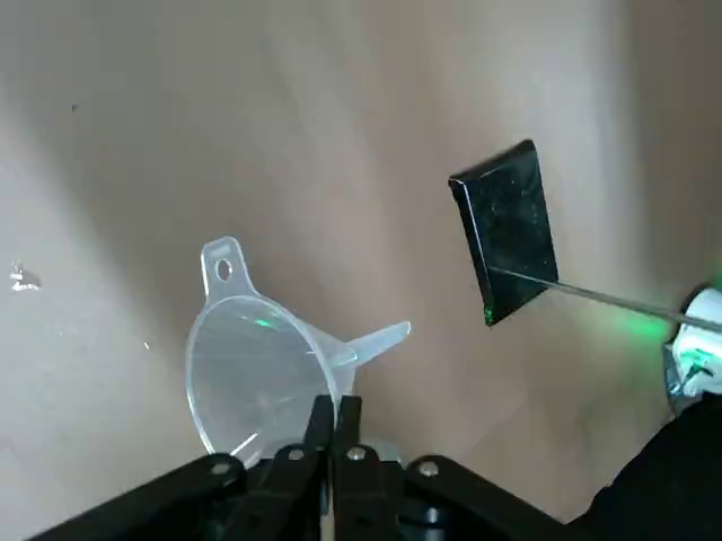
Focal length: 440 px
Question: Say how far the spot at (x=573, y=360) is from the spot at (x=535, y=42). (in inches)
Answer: Around 18.4 in.

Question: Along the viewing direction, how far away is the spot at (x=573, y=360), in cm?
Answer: Depth: 69.4 cm.

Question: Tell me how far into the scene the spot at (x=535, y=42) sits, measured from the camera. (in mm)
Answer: Roughly 526 mm.

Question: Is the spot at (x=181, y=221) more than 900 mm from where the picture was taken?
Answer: no

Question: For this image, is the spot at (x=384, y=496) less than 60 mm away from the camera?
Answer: no

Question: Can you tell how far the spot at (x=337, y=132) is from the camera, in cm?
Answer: Roughly 43.6 cm from the viewpoint.

